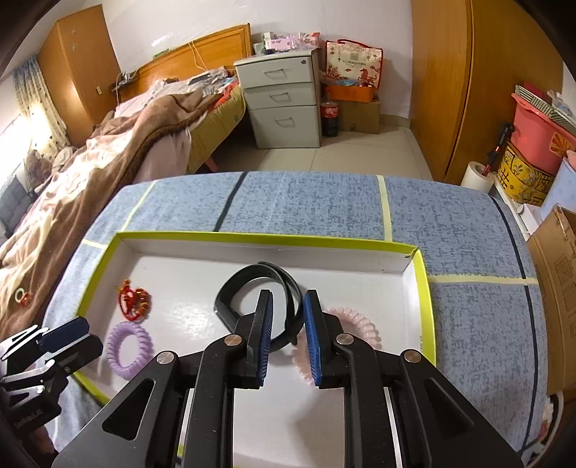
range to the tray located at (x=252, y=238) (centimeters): 15.4
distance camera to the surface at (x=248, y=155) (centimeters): 125.6
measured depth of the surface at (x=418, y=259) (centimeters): 12.2
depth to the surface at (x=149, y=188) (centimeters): 27.9
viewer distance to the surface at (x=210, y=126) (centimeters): 84.7
